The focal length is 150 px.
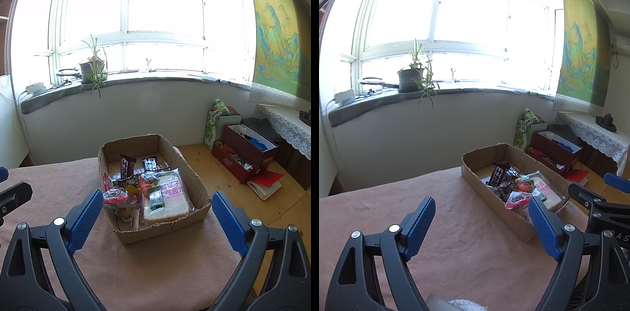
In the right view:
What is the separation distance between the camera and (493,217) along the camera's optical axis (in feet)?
0.959

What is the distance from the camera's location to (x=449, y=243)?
23.6 cm

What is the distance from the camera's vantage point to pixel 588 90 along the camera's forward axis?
3.749 feet

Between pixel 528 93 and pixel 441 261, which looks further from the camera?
pixel 528 93

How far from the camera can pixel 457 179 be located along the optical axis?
391mm

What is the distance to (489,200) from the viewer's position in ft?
0.991

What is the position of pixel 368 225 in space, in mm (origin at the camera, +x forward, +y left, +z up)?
(237, 240, -153)

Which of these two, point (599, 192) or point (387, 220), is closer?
point (387, 220)

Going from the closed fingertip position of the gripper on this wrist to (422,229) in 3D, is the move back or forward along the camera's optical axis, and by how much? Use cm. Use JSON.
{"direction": "back", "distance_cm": 4.6}

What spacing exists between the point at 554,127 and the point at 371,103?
1.235m

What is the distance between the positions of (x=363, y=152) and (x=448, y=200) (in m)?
0.595

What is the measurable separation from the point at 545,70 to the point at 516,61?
549 mm

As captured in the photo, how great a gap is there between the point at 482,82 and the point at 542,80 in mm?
1009

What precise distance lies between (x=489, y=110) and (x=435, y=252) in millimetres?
775

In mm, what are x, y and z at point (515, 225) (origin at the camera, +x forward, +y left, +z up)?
(240, -74, -127)

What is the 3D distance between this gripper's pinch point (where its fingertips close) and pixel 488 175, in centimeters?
27.9

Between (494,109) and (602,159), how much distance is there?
1130mm

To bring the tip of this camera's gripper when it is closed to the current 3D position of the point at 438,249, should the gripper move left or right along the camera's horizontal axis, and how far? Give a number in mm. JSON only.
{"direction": "left", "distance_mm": 74}

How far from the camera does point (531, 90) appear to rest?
35.13 inches

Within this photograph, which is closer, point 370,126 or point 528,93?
point 370,126

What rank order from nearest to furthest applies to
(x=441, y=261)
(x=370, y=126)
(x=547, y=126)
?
(x=441, y=261) → (x=370, y=126) → (x=547, y=126)

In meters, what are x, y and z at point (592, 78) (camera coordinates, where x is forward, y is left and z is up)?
(1.088, -1.309, 0.882)

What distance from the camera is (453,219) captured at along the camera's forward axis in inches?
11.23

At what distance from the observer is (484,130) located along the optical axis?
894mm

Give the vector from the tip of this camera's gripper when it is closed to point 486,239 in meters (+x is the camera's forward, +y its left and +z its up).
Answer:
(0.117, -0.015, -0.121)

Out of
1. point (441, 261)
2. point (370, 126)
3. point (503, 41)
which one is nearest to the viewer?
point (441, 261)

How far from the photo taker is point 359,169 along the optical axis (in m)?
0.623
